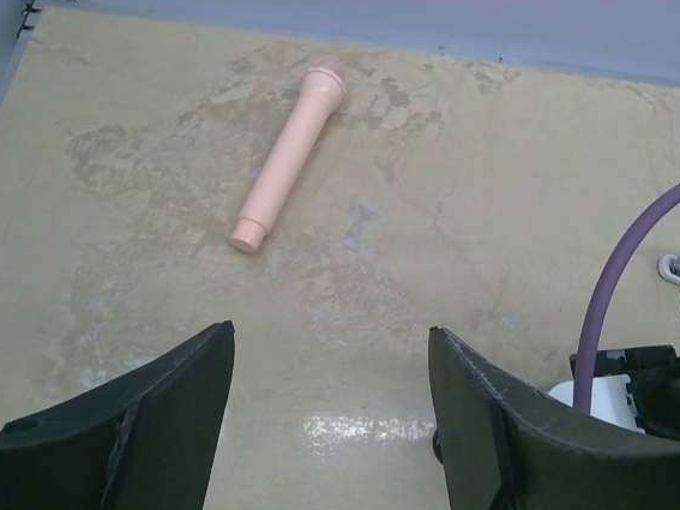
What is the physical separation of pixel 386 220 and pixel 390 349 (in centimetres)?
13.0

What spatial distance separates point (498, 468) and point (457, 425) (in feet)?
0.096

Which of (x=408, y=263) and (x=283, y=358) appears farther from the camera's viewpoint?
(x=408, y=263)

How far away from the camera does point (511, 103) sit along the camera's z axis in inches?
22.23

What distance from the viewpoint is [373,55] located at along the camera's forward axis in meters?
0.568

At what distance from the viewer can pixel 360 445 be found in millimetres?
360

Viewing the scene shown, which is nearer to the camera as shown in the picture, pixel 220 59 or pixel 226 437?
pixel 226 437

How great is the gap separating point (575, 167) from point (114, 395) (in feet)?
1.831

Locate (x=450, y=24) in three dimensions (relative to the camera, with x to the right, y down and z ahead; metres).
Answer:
(0.140, -0.292, 0.586)

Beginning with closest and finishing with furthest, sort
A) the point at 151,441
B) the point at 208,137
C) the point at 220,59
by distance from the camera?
the point at 151,441
the point at 208,137
the point at 220,59

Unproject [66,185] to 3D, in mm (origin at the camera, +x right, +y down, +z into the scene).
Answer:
(-247, -63, 428)

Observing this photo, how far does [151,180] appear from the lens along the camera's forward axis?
443 mm

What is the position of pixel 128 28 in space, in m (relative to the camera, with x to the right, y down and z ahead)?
(-0.237, -0.255, 0.530)

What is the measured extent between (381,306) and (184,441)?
32.0cm

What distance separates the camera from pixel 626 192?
52.4cm

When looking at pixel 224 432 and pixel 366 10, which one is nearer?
pixel 224 432

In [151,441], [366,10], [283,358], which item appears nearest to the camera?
[151,441]

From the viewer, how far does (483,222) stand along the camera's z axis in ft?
1.560

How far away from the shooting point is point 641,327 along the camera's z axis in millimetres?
444

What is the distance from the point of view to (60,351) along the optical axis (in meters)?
0.362

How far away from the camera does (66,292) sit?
383 mm

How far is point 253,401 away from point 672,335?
404 mm

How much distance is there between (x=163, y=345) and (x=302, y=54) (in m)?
0.366
